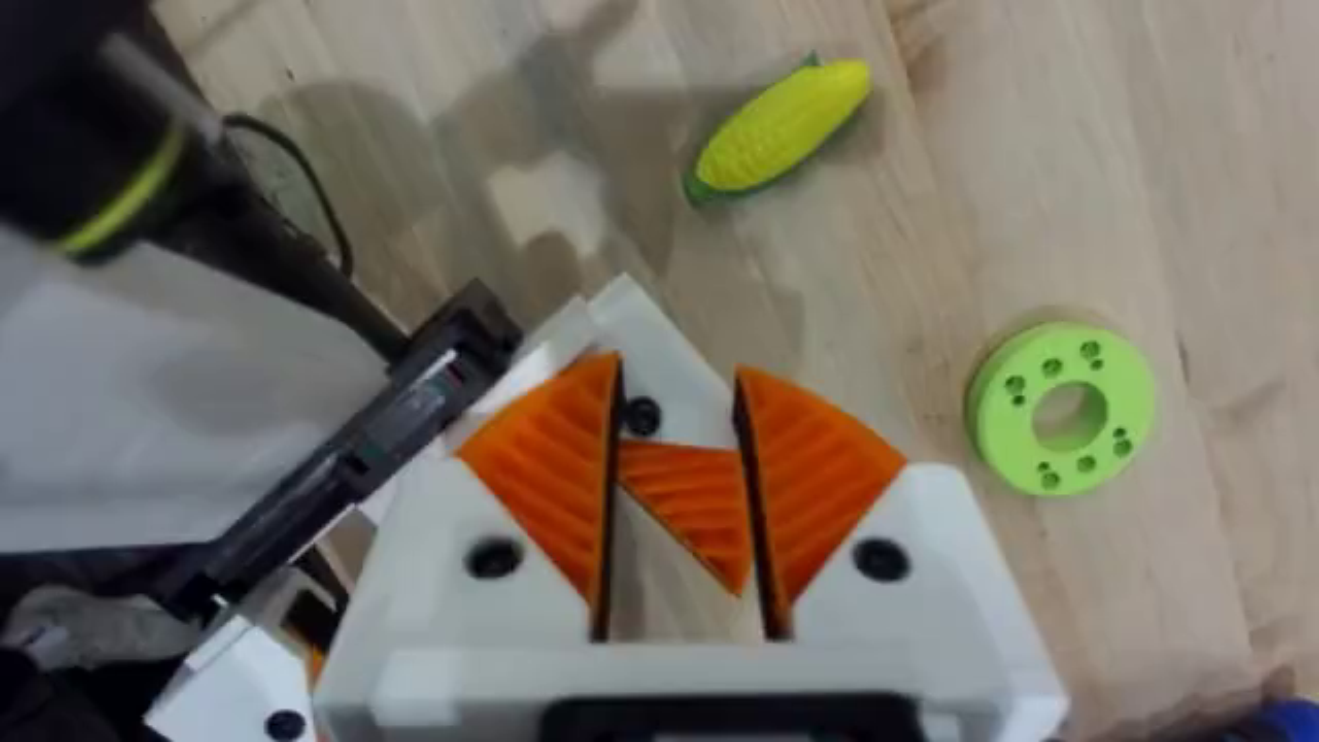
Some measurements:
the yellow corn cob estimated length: 4 inches
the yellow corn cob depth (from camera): 12 inches
